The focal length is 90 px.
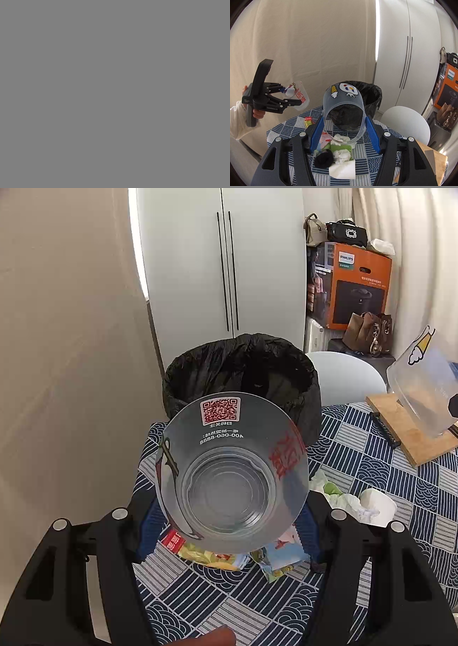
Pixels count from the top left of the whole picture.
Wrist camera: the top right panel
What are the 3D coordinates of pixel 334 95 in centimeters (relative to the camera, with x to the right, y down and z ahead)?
(-1.3, 0.1, 13.0)

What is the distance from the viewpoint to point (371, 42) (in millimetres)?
1000

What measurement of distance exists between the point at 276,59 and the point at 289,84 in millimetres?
205

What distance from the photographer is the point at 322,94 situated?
807mm

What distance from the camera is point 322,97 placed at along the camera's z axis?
2.693 feet

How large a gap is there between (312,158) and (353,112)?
259mm

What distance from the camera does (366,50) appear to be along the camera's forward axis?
1.00 metres

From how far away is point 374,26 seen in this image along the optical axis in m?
0.91

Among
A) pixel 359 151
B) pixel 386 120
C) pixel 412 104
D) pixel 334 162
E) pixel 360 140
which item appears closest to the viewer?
pixel 334 162

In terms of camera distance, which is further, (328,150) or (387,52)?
(387,52)

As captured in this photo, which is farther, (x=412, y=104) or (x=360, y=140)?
(x=412, y=104)

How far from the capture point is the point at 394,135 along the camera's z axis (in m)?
0.36

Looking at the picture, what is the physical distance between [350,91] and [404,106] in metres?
1.40

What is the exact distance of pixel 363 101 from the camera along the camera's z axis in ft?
1.67

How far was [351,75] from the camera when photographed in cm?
98.6

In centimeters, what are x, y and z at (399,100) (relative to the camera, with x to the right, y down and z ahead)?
(89.1, 9.0, 118.6)

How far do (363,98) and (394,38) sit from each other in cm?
109.3

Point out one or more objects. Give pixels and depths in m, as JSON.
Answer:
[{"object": "white chair", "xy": [405, 121], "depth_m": 0.441}]
